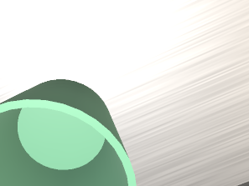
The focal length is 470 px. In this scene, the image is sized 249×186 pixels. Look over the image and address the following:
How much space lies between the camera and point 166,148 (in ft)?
0.826

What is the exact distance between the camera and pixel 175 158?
0.253 m

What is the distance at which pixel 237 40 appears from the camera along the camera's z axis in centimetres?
23.6

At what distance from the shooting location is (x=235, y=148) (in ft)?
0.826

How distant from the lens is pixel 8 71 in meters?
0.240

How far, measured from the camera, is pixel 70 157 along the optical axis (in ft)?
0.816

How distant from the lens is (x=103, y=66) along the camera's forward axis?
0.786 ft

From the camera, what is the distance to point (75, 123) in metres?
0.244
